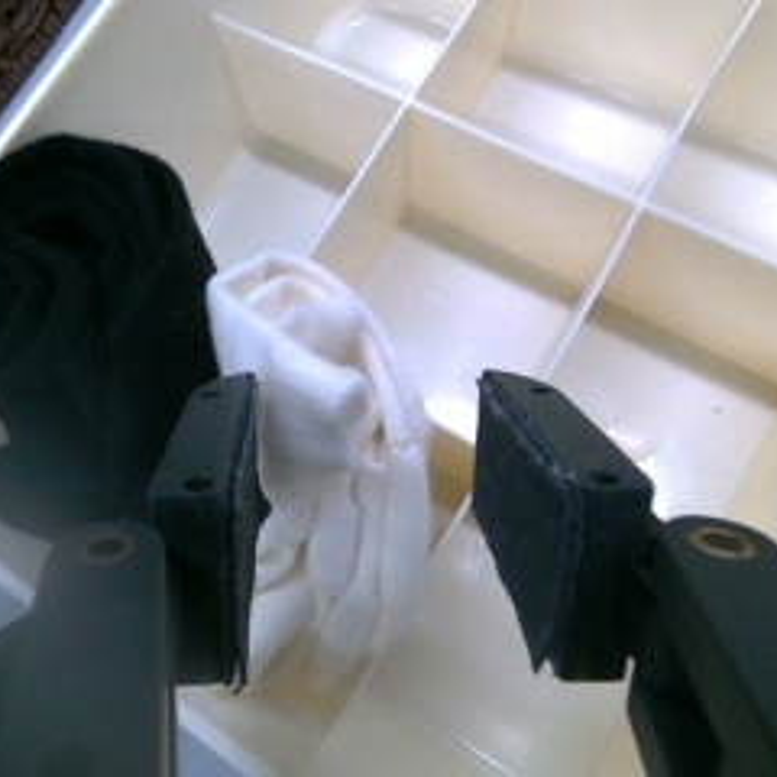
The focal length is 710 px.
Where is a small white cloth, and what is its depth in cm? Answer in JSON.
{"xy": [318, 487], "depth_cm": 10.9}
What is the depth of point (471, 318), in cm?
19.6
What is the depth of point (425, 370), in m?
0.195
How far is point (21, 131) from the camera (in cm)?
14.4
